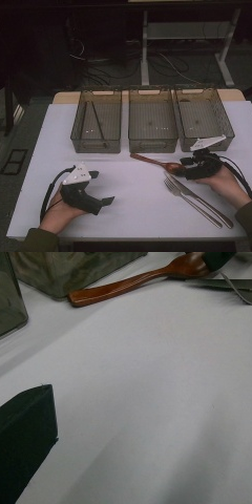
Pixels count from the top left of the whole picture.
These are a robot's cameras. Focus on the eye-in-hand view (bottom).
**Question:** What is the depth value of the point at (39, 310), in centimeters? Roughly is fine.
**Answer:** 20 centimeters

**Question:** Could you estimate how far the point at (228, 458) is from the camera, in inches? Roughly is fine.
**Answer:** 5 inches

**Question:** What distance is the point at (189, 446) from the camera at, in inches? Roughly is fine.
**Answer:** 5 inches

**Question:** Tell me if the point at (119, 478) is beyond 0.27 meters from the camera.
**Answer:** no

